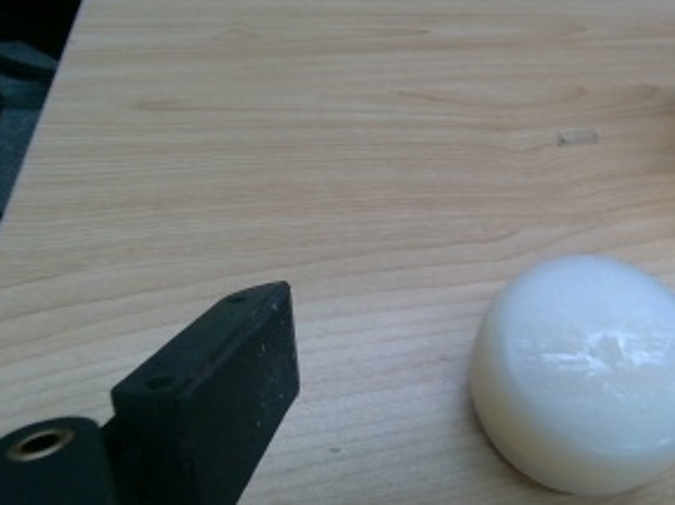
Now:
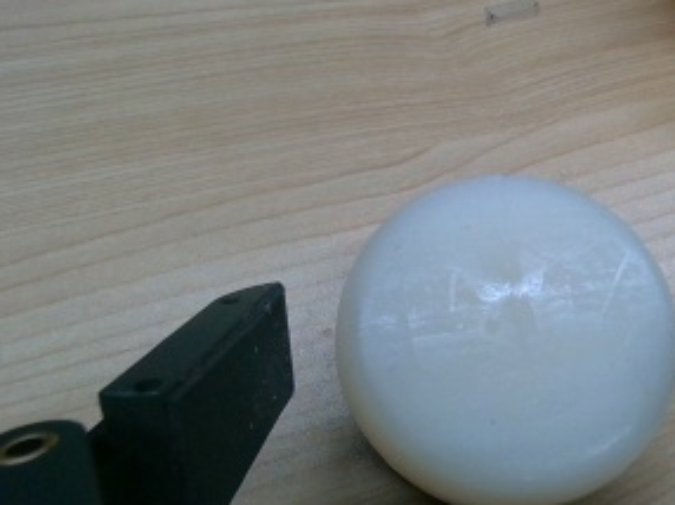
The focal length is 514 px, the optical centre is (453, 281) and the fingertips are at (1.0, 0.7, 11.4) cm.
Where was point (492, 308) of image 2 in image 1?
[593, 341]
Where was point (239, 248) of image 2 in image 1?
[375, 289]
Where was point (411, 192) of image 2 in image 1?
[506, 262]
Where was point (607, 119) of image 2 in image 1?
[649, 225]
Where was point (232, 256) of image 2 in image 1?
[370, 294]
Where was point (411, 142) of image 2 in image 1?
[504, 226]
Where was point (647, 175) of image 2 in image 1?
out of view
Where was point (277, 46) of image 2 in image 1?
[402, 143]
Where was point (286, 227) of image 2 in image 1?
[411, 278]
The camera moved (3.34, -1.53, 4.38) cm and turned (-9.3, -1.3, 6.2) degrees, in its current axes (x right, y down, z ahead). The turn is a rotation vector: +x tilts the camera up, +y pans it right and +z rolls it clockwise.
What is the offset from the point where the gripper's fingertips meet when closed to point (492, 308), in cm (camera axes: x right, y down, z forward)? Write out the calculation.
Same point in image 1: (593, 341)
Lens distortion: small
With the camera's turn undone = (593, 341) rotated by (9.3, 1.3, -6.2) degrees = (606, 241)
Disparity in x = 606 - 492 = 114 px
Pixels from centre = 606 - 453 = 153 px
Depth = (focal length × move right - pixels from centre × move ahead) / disparity = (514 × 3.34 - 153 × 4.38) / 114 = (1716.76 - 670.14) / 114 = 1046.62 / 114 = 9.2 cm
Right of the camera = (x - centre x) × depth / focal length = (492 - 453) × 9.2 / 514 = 0.7 cm
Down from the camera = (y - centre y) × depth / focal length = (308 - 281) × 9.2 / 514 = 0.5 cm
Offset = (right, down, depth) - fingertips = (0.7, 0.5, 9.2) - (1.0, 0.7, 11.4) = (-0.3, -0.2, -2.2) cm
Between the fingers? yes
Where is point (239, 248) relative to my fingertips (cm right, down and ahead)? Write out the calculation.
Same point in image 1: (375, 289)
Lens distortion: small
With the camera's turn undone = (375, 289) rotated by (9.3, 1.3, -6.2) degrees = (383, 213)
Disparity in x = 383 - 239 = 144 px
Pixels from centre = 383 - 453 = -70 px
Depth = (focal length × move right - pixels from centre × move ahead) / disparity = (514 × 3.34 - (-70) × 4.38) / 144 = (1716.76 - (-306.6)) / 144 = 2023.36 / 144 = 14.1 cm
Right of the camera = (x - centre x) × depth / focal length = (239 - 453) × 14.1 / 514 = -5.9 cm
Down from the camera = (y - centre y) × depth / focal length = (248 - 281) × 14.1 / 514 = -0.9 cm
Offset = (right, down, depth) - fingertips = (-5.9, -0.9, 14.1) - (1.0, 0.7, 11.4) = (-6.9, -1.6, 2.7) cm
Between the fingers? no
